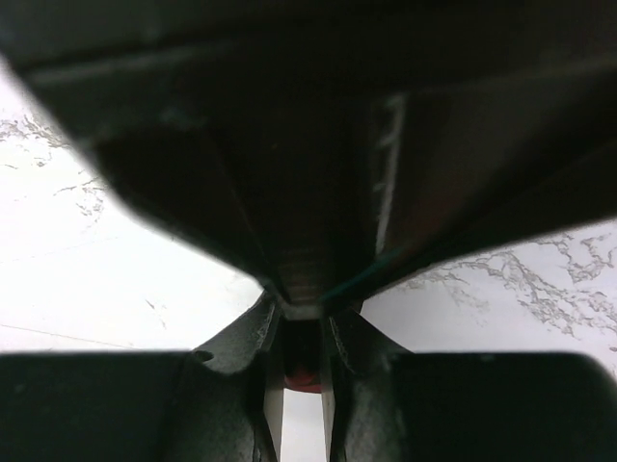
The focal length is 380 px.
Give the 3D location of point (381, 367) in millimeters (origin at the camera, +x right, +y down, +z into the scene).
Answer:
(8, 15, 41)

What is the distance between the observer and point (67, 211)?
6.49 inches

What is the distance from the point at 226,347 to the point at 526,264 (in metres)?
0.138

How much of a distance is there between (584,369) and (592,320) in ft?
0.562

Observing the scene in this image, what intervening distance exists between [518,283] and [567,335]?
3.7 cm

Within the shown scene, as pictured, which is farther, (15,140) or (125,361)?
(15,140)

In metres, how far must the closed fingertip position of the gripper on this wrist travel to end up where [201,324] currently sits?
0.061

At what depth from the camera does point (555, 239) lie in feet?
0.515

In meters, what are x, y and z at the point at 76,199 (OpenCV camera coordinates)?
(-0.100, -0.014, 0.163)

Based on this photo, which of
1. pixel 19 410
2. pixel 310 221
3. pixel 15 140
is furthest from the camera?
pixel 15 140

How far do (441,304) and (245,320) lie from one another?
105 mm

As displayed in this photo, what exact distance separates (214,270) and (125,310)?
50mm

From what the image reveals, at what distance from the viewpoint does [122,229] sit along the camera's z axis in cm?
16.6

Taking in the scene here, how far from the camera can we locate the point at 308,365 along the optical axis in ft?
0.441

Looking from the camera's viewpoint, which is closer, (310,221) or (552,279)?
(310,221)

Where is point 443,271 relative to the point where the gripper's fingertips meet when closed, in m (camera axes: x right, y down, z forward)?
(0.062, -0.003, 0.015)

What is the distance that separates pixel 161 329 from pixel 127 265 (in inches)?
1.39

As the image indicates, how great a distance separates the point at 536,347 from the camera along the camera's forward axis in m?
0.173

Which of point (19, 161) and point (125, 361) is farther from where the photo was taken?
point (19, 161)

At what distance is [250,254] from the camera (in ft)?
0.207

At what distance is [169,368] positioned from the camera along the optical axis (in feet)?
0.108

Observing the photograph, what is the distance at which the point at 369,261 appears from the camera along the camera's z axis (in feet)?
0.234

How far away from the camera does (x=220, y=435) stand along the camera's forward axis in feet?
0.156

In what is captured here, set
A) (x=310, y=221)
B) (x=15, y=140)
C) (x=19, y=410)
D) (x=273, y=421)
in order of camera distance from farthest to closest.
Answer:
1. (x=15, y=140)
2. (x=273, y=421)
3. (x=310, y=221)
4. (x=19, y=410)

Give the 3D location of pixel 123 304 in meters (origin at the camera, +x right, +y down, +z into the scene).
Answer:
(-0.086, 0.034, 0.178)

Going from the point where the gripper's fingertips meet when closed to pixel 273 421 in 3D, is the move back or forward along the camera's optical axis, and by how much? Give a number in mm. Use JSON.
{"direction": "back", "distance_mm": 67}

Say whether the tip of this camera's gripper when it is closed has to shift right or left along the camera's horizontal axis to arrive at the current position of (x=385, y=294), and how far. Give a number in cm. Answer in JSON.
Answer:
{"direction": "right", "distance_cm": 3.7}
